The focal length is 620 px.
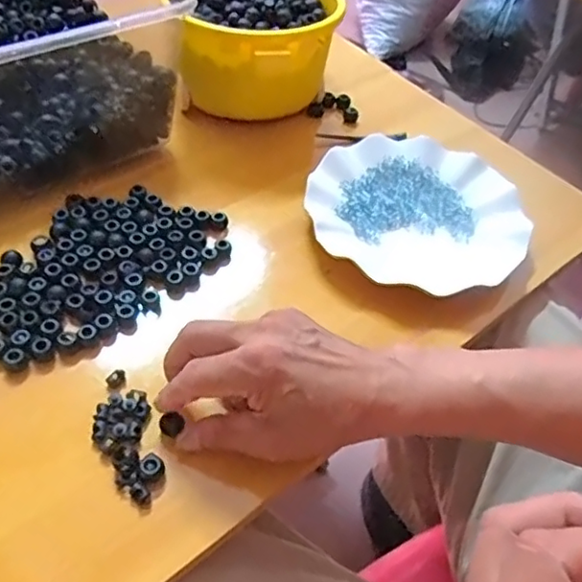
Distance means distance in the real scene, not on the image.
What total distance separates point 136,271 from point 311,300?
0.133 meters

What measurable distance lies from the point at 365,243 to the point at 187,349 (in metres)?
0.200

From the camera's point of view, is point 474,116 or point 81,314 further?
point 474,116

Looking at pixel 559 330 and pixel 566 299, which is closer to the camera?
pixel 559 330

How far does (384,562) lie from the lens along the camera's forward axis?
0.587 m

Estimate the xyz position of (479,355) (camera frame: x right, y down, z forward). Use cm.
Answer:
(11.4, 3.9, 37.2)

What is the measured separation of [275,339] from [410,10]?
160.3 centimetres

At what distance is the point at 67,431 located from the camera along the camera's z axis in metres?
0.383

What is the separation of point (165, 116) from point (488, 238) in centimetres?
29.4

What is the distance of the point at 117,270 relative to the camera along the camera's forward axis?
45.5 centimetres

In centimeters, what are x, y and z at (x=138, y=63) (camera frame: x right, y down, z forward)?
(-12.9, -19.3, 52.1)

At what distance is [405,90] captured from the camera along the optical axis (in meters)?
0.693

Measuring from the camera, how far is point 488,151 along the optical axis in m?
0.637

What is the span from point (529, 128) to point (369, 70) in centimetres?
110.1

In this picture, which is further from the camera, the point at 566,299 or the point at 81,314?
the point at 566,299

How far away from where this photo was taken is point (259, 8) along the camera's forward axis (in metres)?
0.573

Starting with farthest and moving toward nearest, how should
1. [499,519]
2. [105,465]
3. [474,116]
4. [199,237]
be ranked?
[474,116] > [199,237] > [105,465] > [499,519]

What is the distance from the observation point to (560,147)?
1680 millimetres

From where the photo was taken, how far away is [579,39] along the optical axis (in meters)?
1.448

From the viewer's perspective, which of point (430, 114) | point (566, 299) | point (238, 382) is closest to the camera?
point (238, 382)

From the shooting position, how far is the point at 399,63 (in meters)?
1.772

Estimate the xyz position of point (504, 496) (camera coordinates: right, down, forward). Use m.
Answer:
(0.164, 0.158, 0.472)

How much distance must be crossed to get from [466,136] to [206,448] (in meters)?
0.452
